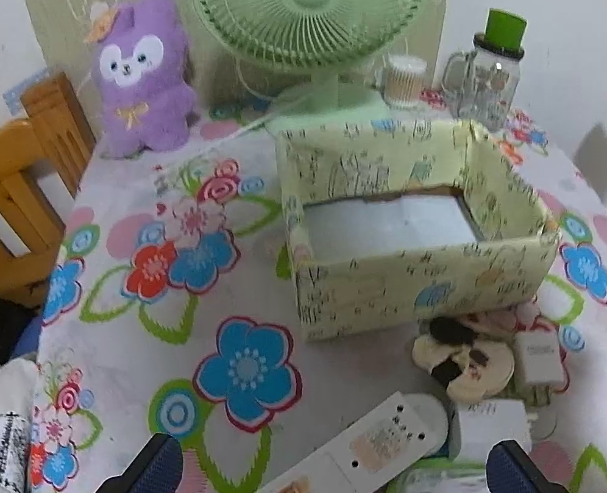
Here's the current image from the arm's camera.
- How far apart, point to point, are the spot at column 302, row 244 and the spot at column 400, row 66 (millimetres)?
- Approx. 391 millimetres.
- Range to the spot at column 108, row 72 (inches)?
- Approx. 15.9 inches.
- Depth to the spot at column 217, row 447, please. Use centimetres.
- Approx. 23.8 centimetres.
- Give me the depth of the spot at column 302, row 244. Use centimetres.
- Approx. 23.1 centimetres.
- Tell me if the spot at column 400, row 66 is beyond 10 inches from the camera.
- Yep.
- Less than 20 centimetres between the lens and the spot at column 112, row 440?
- Nope.
